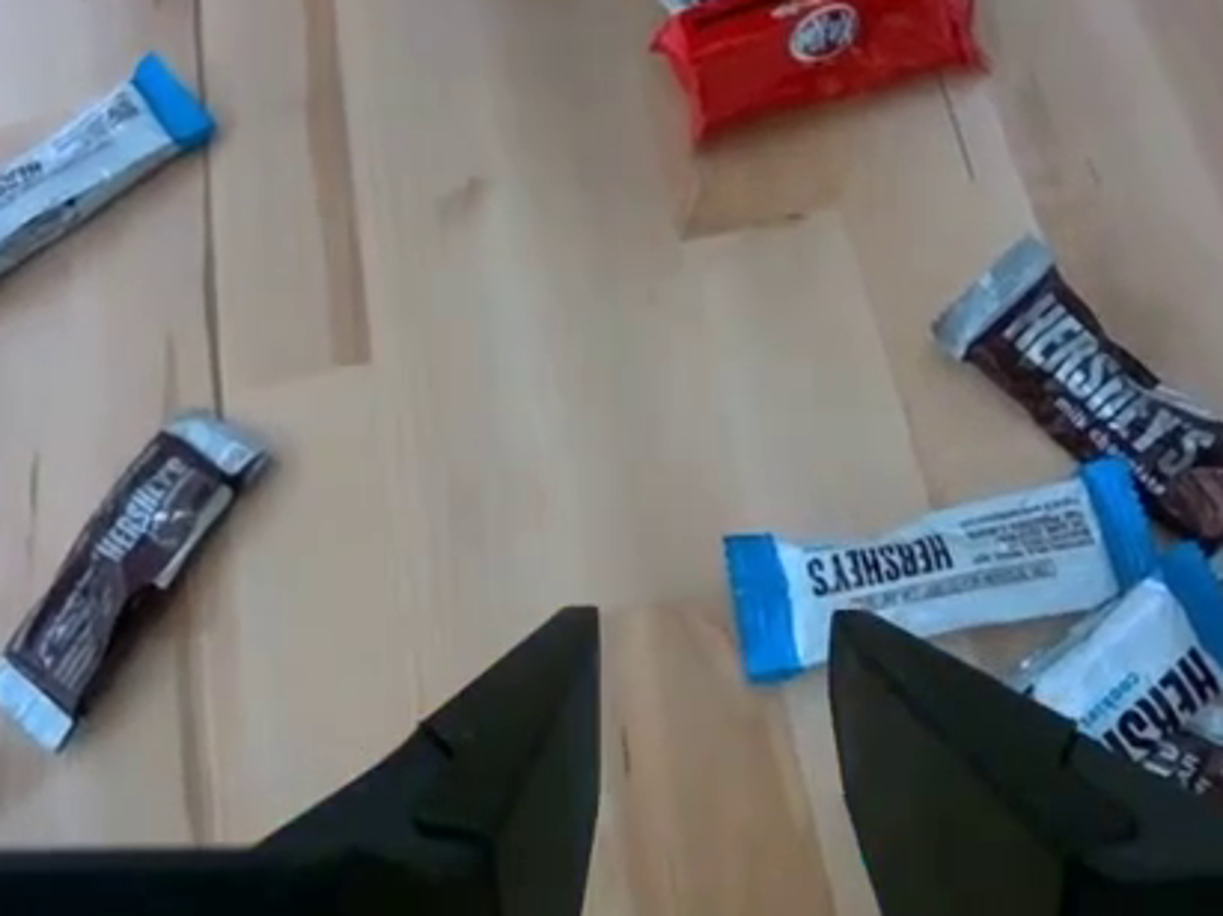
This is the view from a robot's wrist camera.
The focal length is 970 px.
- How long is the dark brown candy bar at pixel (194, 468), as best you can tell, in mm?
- I'd say 89 mm.
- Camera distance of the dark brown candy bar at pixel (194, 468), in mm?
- The camera is 249 mm from the dark brown candy bar at pixel (194, 468).
